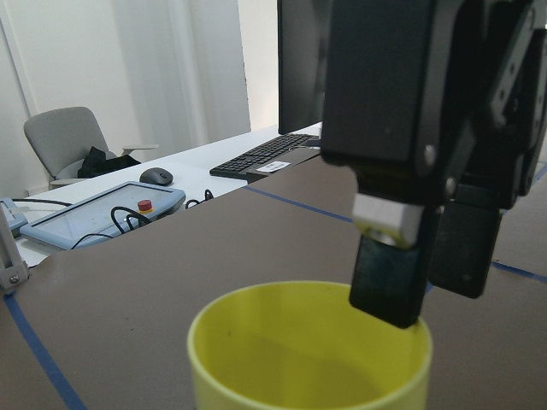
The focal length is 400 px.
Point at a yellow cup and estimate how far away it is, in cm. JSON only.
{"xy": [257, 360], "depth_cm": 14.7}
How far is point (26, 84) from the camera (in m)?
2.056
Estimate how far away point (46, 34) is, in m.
2.074
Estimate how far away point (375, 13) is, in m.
0.101
